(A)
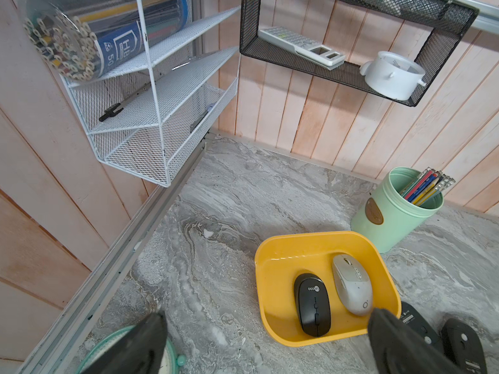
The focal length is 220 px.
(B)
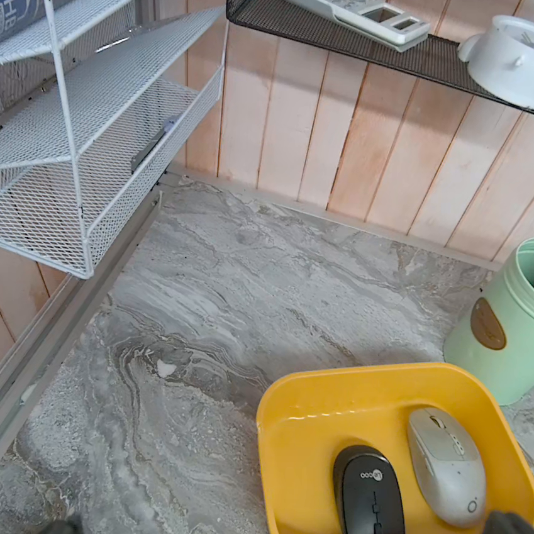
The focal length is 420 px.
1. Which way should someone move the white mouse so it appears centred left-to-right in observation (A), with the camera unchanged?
left
